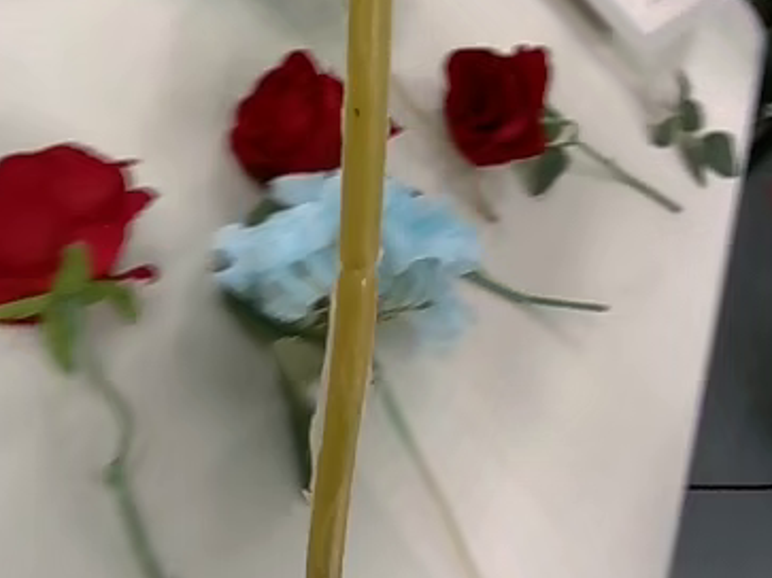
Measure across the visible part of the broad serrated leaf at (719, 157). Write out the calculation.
Physical span ~ 4.7 cm
Opposite edges: (716, 131), (722, 176)
Span in the image = sqrt((722 - 716)**2 + (176 - 131)**2) = 45 px
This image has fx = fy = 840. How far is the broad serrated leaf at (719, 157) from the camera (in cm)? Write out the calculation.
Depth = focal length * physical span / span in the image = 840 * 4.7 / 45 = 87.7 cm
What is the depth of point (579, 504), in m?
0.55
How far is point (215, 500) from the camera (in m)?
0.40
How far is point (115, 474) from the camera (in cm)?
37.9
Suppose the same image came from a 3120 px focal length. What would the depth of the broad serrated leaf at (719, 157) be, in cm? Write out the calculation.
Depth = focal length * physical span / span in the image = 3120 * 4.7 / 45 = 325.9 cm
